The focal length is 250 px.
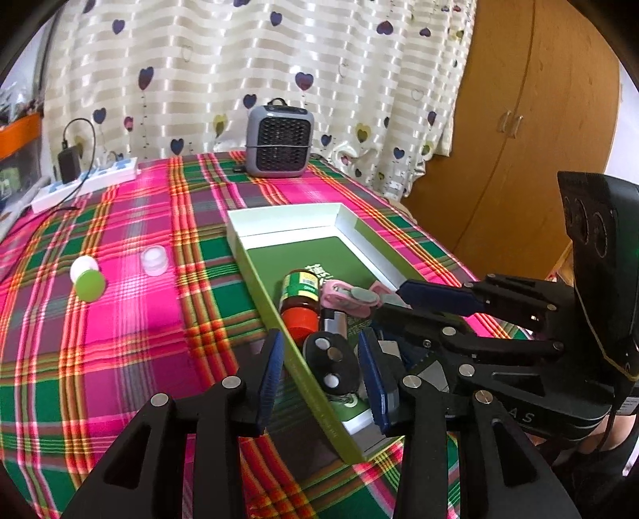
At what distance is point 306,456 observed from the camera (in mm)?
121

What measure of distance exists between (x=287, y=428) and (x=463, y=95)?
45.56 inches

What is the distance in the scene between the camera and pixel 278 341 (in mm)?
112

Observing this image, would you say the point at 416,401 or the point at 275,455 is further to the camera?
the point at 275,455

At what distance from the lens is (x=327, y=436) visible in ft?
0.437

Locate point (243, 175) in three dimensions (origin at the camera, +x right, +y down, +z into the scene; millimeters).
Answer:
(-138, -177, 412)

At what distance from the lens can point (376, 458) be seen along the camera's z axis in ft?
0.408

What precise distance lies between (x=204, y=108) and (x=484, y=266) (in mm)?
1115

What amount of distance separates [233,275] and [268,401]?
0.530 ft

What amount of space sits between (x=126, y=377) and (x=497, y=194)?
1067 mm

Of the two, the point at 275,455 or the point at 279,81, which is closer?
the point at 275,455

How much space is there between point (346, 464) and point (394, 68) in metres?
0.948

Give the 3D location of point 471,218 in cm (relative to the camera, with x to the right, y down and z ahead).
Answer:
(61.8, -21.2, 84.0)

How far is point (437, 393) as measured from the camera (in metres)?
0.069

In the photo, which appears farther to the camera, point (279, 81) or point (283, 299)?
point (279, 81)

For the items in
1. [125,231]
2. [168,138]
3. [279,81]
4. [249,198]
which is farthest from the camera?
[279,81]

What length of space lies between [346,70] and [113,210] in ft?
2.454

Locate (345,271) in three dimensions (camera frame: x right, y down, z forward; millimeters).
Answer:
(28, 0, 257)

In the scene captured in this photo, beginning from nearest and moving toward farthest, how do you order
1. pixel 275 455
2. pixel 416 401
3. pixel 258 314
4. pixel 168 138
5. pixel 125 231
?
pixel 416 401, pixel 275 455, pixel 258 314, pixel 125 231, pixel 168 138

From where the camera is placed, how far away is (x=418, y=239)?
0.355m

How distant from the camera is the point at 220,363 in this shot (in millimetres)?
157

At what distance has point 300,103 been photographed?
0.634 meters

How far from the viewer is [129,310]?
16.3 centimetres
